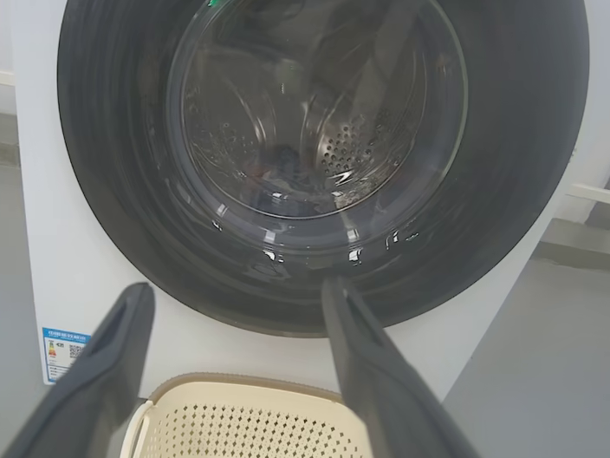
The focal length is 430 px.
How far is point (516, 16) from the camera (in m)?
0.350
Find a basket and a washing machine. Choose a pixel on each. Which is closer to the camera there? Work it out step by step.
Basket: pixel (244, 453), depth ≈ 55.6 cm
Washing machine: pixel (321, 84), depth ≈ 43.9 cm
Comparison: 43.9 < 55.6
Closer: washing machine
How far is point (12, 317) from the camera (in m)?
0.666
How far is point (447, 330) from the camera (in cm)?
54.6
